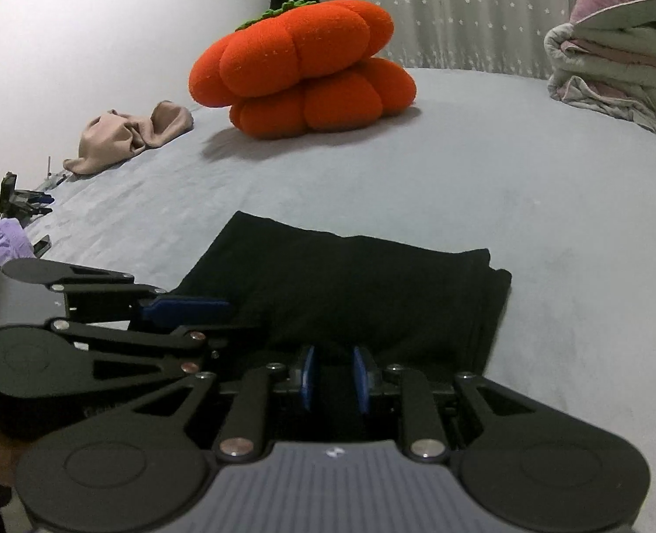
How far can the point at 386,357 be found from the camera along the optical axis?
144mm

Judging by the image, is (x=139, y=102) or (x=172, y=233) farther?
(x=139, y=102)

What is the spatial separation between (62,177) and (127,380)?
45.46 inches

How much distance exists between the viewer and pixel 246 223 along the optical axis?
0.834 ft

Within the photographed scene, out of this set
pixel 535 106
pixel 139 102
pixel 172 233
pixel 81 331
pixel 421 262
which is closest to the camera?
pixel 81 331

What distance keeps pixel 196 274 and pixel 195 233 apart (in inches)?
4.11

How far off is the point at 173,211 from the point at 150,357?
31.4cm

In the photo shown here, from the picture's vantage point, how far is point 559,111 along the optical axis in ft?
1.78

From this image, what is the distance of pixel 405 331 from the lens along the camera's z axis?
0.497ft

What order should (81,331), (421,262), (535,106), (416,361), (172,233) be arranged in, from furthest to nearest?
(535,106)
(172,233)
(421,262)
(416,361)
(81,331)

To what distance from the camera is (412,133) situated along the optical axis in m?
0.46

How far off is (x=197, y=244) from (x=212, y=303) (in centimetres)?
13.6

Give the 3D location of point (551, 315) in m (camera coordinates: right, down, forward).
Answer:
(0.139, 0.030, 0.165)

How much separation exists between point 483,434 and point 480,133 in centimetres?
49.1

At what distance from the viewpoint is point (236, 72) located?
40.7 centimetres

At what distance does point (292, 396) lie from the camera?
8.9cm

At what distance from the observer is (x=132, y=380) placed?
0.09 metres

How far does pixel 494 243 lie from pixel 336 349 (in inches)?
6.22

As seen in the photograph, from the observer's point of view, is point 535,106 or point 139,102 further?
point 139,102

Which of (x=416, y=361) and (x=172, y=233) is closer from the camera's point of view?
(x=416, y=361)

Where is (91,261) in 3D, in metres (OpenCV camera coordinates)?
(-0.288, -0.008, 0.319)

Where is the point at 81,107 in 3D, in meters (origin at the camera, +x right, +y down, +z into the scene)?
(-1.265, -0.823, 1.149)

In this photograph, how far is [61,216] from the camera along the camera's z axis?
50.4 centimetres
